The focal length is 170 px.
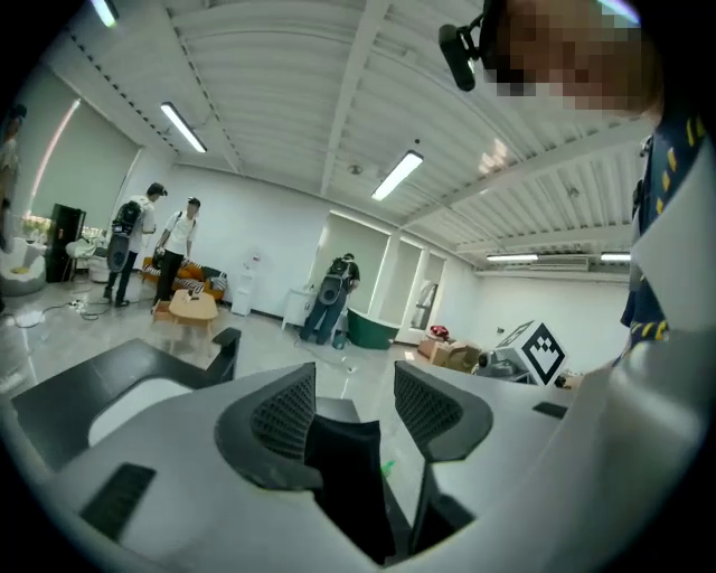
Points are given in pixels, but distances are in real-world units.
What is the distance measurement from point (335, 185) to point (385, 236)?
65.59 inches

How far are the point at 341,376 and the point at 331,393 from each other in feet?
1.319

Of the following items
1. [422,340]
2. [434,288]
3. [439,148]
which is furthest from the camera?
[434,288]

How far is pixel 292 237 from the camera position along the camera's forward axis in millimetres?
3302

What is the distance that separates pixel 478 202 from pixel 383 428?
10.777ft

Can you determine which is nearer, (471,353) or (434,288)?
(471,353)

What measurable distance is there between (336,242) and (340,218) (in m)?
0.554

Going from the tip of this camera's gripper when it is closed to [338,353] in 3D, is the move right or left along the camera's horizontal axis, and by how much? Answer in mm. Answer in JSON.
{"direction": "left", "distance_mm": 291}

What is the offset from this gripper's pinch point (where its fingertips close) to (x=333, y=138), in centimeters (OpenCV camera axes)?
(-27.1, -183.9, 158.2)

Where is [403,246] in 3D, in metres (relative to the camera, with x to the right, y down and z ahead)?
(1.214, -0.923, 4.135)

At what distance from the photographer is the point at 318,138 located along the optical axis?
1904mm

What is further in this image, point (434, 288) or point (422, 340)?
point (434, 288)

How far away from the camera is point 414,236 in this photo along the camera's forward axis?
13.651ft

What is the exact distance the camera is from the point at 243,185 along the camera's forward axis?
114.15 inches

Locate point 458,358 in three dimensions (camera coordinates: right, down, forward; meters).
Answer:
(1.716, 1.266, 2.429)

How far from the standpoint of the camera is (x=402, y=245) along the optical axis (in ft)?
13.524

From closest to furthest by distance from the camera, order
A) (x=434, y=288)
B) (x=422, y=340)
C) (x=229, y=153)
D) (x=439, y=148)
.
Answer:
1. (x=439, y=148)
2. (x=229, y=153)
3. (x=422, y=340)
4. (x=434, y=288)

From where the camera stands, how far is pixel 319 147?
2.091 meters

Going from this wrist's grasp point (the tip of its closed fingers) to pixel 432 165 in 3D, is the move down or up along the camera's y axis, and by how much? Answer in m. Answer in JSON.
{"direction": "up", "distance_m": 1.629}

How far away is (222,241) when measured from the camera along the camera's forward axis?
287.3 centimetres

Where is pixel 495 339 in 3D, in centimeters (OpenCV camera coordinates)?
(380.1, 154.4, 369.9)

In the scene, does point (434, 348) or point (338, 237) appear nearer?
point (434, 348)

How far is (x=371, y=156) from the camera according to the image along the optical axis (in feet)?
6.771

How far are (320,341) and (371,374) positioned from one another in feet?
3.414

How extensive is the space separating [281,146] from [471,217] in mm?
3550

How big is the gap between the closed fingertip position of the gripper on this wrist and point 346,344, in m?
3.276

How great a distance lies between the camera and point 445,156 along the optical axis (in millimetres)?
1628
